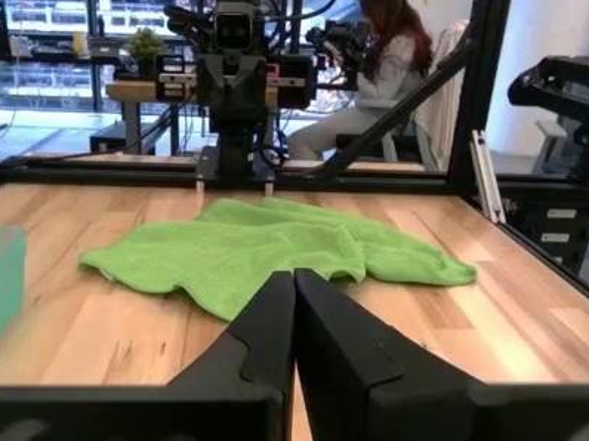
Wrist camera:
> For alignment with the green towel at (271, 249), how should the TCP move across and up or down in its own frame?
right by 17 millimeters, down by 166 millimeters
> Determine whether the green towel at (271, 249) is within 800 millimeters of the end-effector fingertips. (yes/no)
yes
